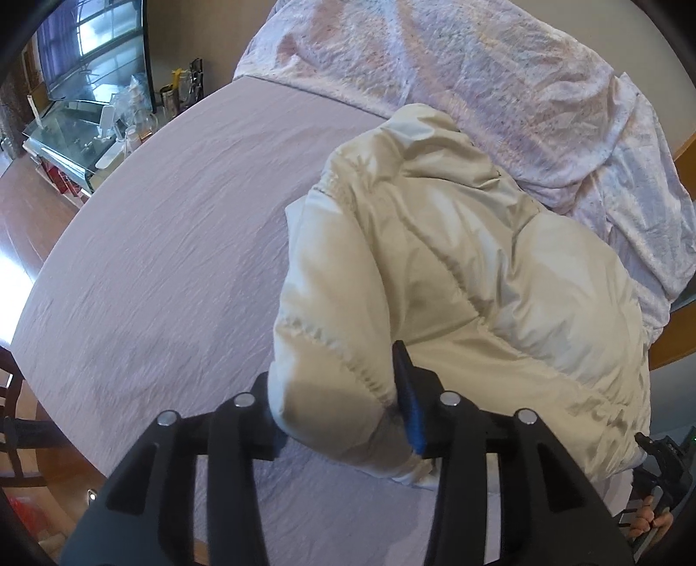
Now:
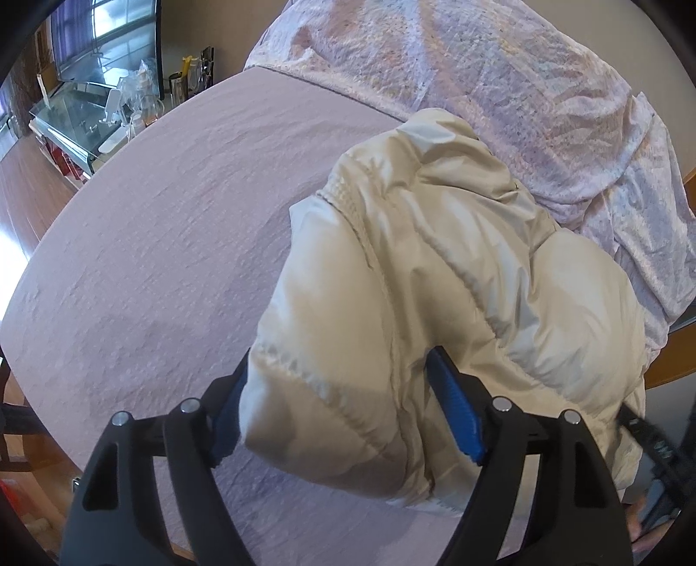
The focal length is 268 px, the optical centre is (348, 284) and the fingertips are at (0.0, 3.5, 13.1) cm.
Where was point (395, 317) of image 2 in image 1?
[386, 297]
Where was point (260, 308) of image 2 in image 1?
[263, 302]
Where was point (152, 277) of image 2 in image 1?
[159, 282]
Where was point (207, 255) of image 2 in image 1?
[210, 258]
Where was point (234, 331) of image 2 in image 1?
[239, 325]
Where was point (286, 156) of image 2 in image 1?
[279, 161]
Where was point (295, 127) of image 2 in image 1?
[285, 133]
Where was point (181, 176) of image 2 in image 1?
[181, 187]
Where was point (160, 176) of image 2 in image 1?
[161, 188]
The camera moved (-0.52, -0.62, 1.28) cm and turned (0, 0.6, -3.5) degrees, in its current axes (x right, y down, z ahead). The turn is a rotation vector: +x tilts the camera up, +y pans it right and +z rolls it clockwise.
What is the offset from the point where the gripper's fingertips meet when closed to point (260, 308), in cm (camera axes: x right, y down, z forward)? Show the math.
Same point in image 1: (263, 302)
Lens distortion: small
With the camera's turn undone = (263, 302) rotated by (0, -0.6, 3.5) degrees = (259, 297)
Parallax in y = 297 - 308 = -11 px
Pixels from centre = 297 - 284 = 13 px
Depth = (focal length * move down - pixels from centre * move ahead) / parallax = (268 * (-0.62) - 13 * 1.28) / (-11) = (-166.16 - 16.64) / (-11) = -182.8 / (-11) = 16.6 cm
Right of the camera: about -5.7 cm
Down from the camera: about 1.6 cm
Offset = (right, down, depth) - fingertips = (-5.7, 1.6, 16.6) - (0.0, 3.5, 13.1) = (-5.7, -1.9, 3.5) cm
If I closed now, would that point be between the fingertips? no
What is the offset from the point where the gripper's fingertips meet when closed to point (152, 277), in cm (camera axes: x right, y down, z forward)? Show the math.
Same point in image 1: (159, 282)
Lens distortion: too large to triangulate
Depth by eye: about 14.9 cm
Right of the camera: about -13.6 cm
Down from the camera: about -0.4 cm
Offset = (right, down, depth) - fingertips = (-13.6, -0.4, 14.9) - (0.0, 3.5, 13.1) = (-13.6, -3.9, 1.8) cm
If I closed now, would that point be between the fingertips? no
